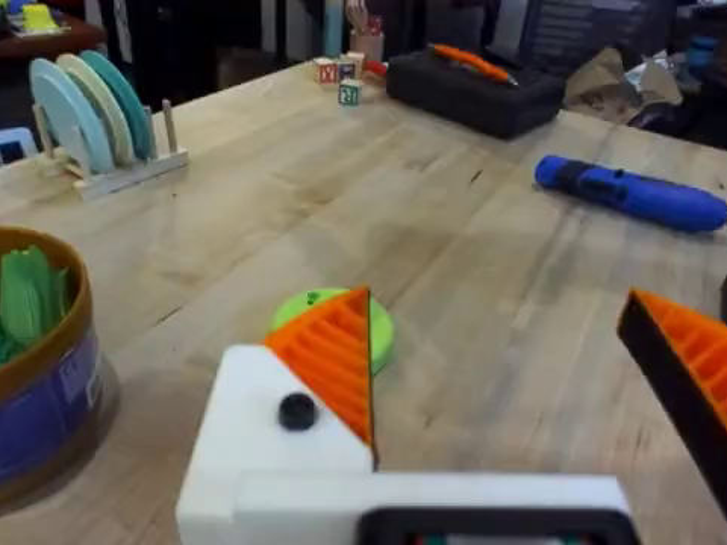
Tell me the distance between the camera and the plate rack near (x=123, y=182). I need it in millimetres. Reply in plain English. Looks like 573 millimetres.
So how far away from us is the black case near (x=473, y=84) in this picture in millimetres? Reply in plain English. I'd estimate 796 millimetres.
How far back from the lens is the blue screwdriver near (x=632, y=196) in millimetres? Reply in plain English. I'd estimate 604 millimetres.
Determine the distance from the blue screwdriver near (x=632, y=196) to the plate rack near (x=123, y=182). I need it in millimetres. Reply in plain English. About 544 millimetres apart.
Tell me the distance between the camera and the spot at pixel (x=667, y=124). I need it in millimetres. Reply in plain English. The spot at pixel (x=667, y=124) sits about 1489 millimetres away.
Estimate the true distance between the spot at pixel (x=94, y=311) and the black case near (x=473, y=84). I need it in millimetres. Reply in plain English. I get 602 millimetres.
